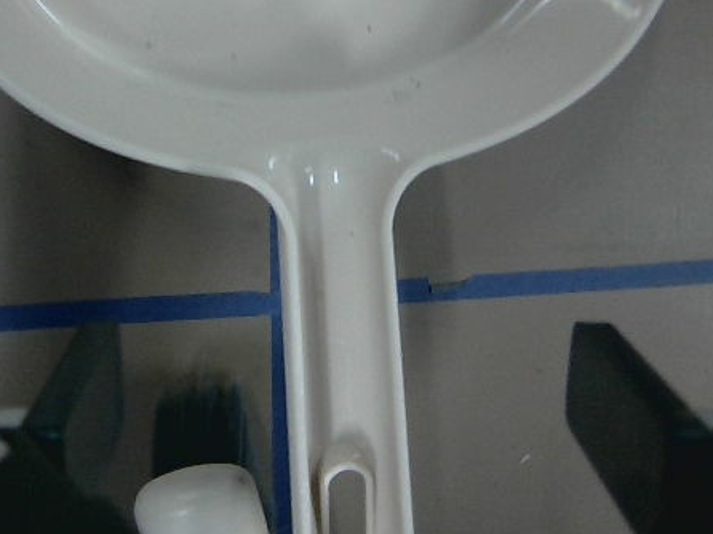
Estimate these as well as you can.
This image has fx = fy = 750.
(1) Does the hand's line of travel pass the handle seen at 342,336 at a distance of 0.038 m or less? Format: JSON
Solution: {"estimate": true}
